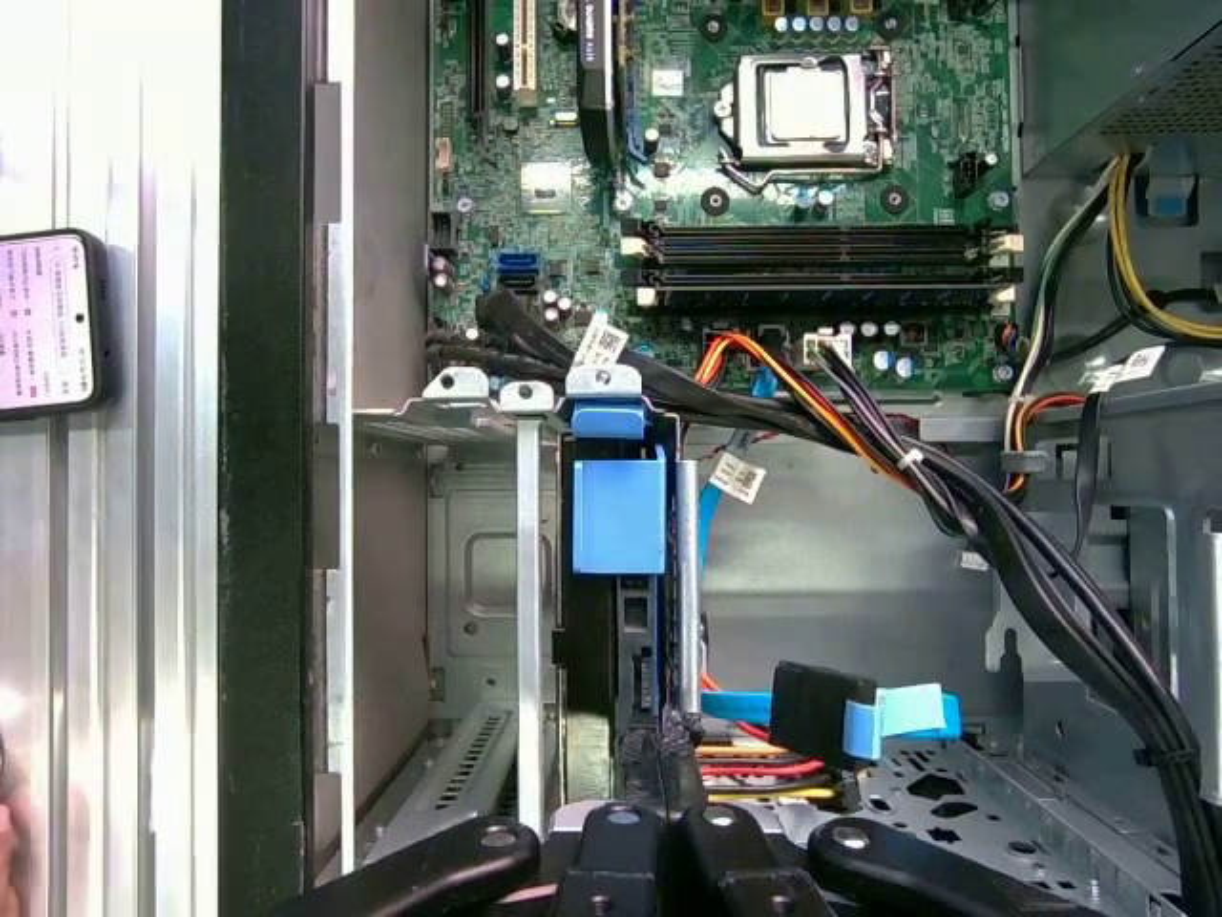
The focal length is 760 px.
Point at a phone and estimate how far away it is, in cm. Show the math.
Location: (52, 272)
Edge pixels: (54, 230), (54, 411)
Apparent size = 411 - 230 = 181 px
True size ~ 7.9 cm
Distance from the camera = focal length * true size / apparent size = 760 * 7.9 / 181 = 33.2 cm
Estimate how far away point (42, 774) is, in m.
0.336
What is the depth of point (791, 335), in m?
0.308
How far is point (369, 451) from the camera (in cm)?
24.8
